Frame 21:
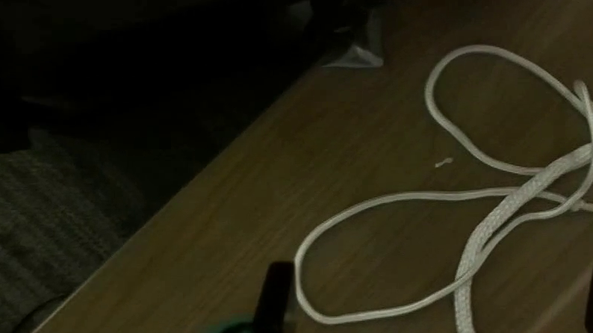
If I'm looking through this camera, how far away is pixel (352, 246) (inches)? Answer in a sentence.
The depth is 17.3 inches.

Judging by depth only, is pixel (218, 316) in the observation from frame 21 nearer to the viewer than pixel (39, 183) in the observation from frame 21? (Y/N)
Y.

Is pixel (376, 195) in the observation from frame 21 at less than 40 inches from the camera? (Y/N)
Y.

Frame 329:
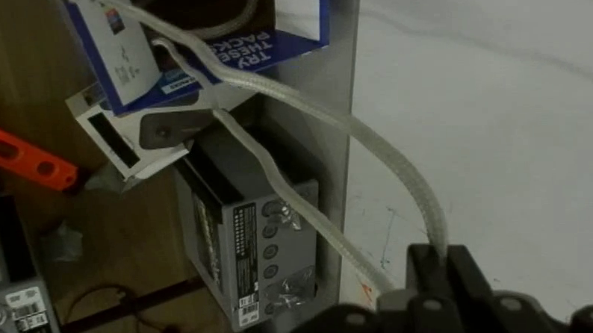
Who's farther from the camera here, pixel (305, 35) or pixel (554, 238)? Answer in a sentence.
Pixel (305, 35) sits farther back.

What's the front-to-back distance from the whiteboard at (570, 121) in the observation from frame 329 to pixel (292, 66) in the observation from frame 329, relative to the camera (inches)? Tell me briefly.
15.0 inches more distance.

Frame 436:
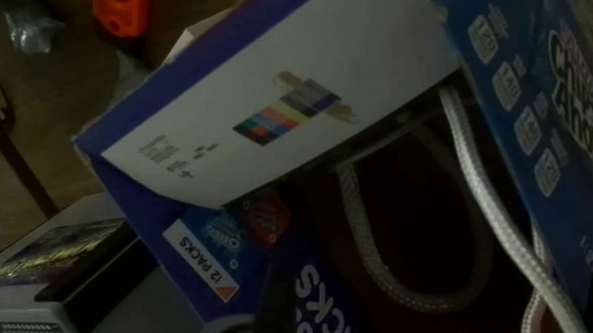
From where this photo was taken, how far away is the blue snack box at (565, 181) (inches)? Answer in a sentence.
The blue snack box at (565, 181) sits about 6.3 inches away.

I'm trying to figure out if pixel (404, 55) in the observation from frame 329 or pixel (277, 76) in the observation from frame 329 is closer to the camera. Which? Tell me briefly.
Closer: pixel (404, 55) in the observation from frame 329

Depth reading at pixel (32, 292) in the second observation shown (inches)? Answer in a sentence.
It's roughly 24.2 inches from the lens.

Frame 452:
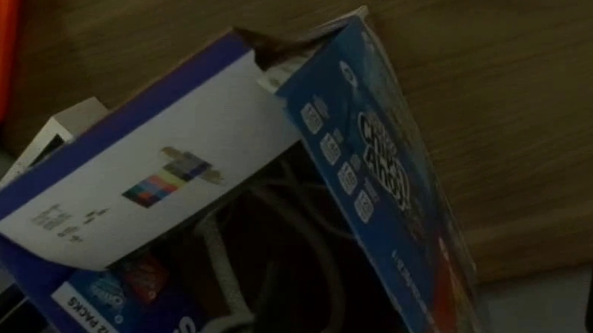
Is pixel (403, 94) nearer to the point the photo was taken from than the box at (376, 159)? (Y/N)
N.

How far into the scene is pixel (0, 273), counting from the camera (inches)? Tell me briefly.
Around 21.9 inches.

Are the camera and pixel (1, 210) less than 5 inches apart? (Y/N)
N.

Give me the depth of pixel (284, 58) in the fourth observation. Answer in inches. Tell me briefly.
Around 9.4 inches.

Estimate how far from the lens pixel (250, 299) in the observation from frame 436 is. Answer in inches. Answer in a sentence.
The depth is 10.4 inches.

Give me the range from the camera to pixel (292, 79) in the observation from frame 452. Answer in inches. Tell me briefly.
About 8.6 inches.

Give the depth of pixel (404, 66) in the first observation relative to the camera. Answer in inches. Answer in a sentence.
I'd estimate 17.3 inches.

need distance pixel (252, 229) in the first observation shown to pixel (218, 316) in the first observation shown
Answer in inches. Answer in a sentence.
That's roughly 3.0 inches.

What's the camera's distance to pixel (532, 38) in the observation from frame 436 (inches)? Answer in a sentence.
It's 6.7 inches away.

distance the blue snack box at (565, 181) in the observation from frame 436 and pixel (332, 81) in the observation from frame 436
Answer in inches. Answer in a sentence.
The distance is about 3.2 inches.

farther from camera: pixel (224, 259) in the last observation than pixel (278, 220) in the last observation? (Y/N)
N.

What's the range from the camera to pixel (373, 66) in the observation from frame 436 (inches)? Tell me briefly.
Roughly 7.0 inches.

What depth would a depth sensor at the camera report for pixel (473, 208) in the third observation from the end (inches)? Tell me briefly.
About 20.9 inches.

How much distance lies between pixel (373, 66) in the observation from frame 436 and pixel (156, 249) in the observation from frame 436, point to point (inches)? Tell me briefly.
Approximately 5.0 inches.

